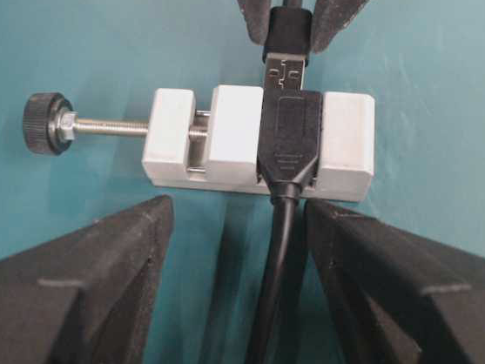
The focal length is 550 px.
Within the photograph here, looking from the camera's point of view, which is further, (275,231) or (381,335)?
(275,231)

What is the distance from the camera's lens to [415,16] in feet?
0.673

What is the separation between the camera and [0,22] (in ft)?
0.691

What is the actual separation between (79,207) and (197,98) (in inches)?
2.19

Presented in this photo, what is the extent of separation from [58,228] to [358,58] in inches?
4.70

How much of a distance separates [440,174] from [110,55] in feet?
0.403

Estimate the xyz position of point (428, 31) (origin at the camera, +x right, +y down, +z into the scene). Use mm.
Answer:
(67, -54, 203)

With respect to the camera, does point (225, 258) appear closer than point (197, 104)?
Yes

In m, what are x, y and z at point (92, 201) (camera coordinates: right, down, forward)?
(-0.049, 0.006, 0.179)

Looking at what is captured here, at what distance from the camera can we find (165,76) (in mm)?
198

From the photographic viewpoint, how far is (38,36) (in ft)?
0.680

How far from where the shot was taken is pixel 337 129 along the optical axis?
0.161 m

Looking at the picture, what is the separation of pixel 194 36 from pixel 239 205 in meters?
0.069

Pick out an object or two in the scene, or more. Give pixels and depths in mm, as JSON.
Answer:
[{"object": "small white clamp block", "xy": [240, 138], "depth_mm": 160}, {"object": "female connector", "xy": [288, 32], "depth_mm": 168}, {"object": "black knob", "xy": [41, 124], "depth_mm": 163}]

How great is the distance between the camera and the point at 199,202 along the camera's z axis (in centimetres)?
17.8

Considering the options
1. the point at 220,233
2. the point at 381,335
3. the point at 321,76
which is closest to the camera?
the point at 381,335

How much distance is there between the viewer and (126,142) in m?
0.188

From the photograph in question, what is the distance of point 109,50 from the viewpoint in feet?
0.669
